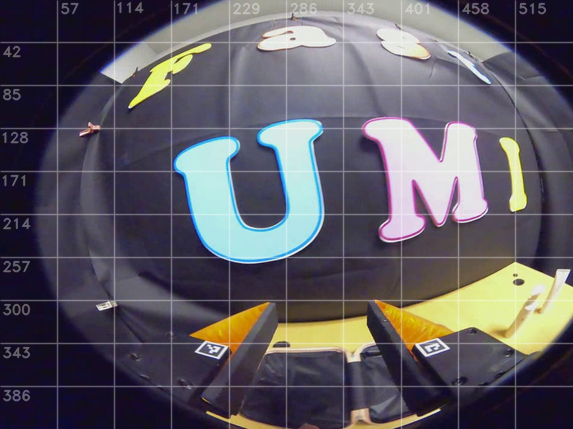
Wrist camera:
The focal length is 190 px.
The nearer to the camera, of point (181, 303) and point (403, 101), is point (403, 101).
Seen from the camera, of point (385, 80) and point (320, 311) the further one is point (320, 311).
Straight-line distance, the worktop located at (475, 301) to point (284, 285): 25 inches.
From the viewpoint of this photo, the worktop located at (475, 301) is 13 inches away.
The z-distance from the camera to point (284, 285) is 17 inches.
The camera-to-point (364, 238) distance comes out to 15 inches.
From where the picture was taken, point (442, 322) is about 13 inches away.
